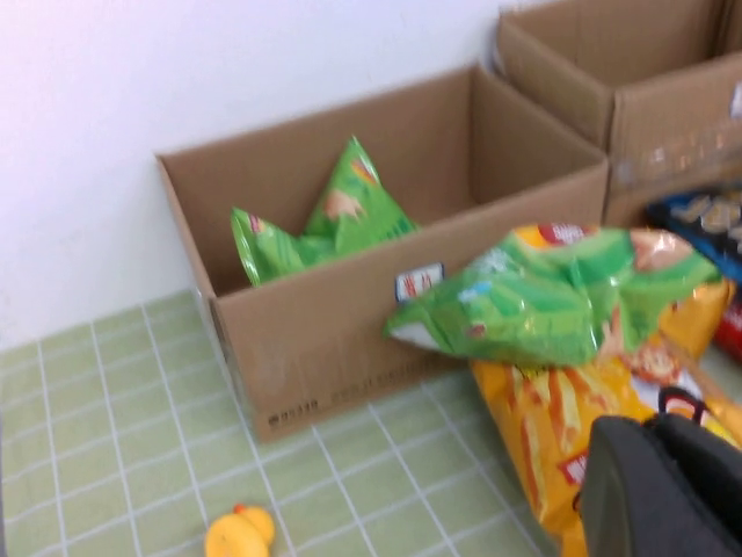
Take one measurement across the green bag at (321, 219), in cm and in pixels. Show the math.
True size ≈ 14.6 cm
Edge pixels: (243, 267), (380, 185)
Size in the image = √((380 − 243)² + (267 − 185)²) = 160 px
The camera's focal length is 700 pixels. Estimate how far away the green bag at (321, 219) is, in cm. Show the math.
Depth = focal length × true size / size in the image = 700 × 14.6 / 160 = 63.9 cm
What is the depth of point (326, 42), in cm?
61.5
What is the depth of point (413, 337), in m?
0.471
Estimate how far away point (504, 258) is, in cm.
43.1
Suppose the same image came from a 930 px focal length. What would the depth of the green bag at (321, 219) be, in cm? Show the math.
Depth = focal length × true size / size in the image = 930 × 14.6 / 160 = 84.9 cm
